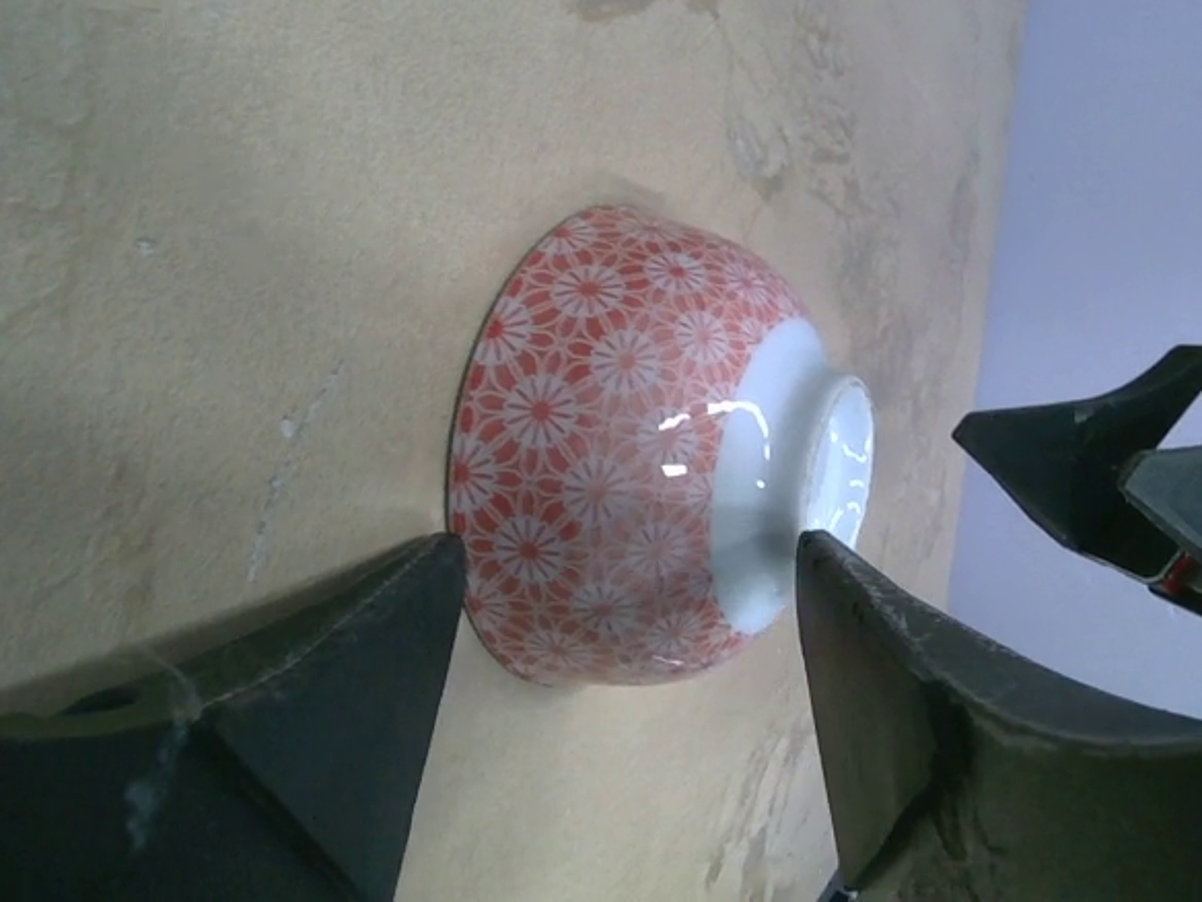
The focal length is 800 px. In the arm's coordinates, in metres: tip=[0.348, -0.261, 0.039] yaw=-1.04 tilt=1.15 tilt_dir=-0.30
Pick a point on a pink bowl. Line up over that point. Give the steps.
Pink bowl: pixel (597, 464)
Spot straight below the gripper: (624, 549)
Gap right in the picture ≈ -0.003 m
Gap up in the picture ≈ 0.017 m
Picture right, in the arm's axes = (cos(yaw), sin(yaw)) = (cos(-1.04), sin(-1.04)) = (0.506, -0.862)
Picture up, in the arm's axes = (-sin(yaw), cos(yaw)) = (0.862, 0.506)
Move = gap right * picture right + gap up * picture up = -0.003 * (0.506, -0.862) + 0.017 * (0.862, 0.506) = (0.013, 0.011) m
Goal = tip + move = (0.348, -0.261) + (0.013, 0.011) = (0.361, -0.250) m
Distance to move = sqrt(0.013^2 + 0.011^2) = 0.017 m
Lined up to begin with (within 0.02 m)? 0.017 < 0.02, so yes
